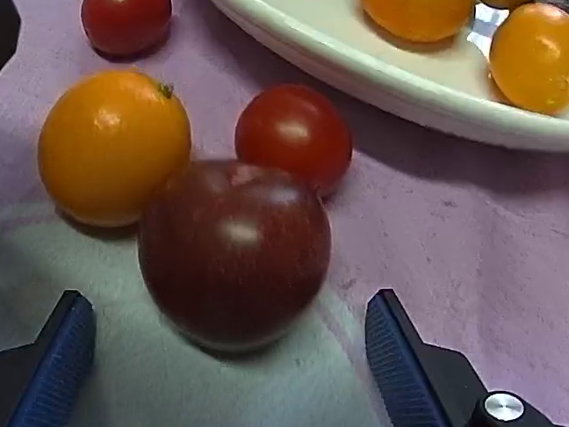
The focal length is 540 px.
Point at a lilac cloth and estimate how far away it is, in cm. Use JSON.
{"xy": [536, 268], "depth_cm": 13.9}
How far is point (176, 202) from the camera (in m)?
0.11
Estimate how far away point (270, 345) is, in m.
0.12
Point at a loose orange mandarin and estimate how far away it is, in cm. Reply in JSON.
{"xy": [112, 147], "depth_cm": 11.5}
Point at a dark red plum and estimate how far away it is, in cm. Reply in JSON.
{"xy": [234, 255], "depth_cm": 10.2}
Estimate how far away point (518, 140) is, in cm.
13.3
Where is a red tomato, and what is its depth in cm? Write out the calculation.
Position in the image: (292, 136)
Edges: (243, 110), (351, 159)
Size in the image = √((351 - 243)² + (159 - 110)²) = 119 px
Real size ≈ 3.0 cm
Depth = focal length · real size / size in the image = 540 · 3.0 / 119 = 13.6 cm
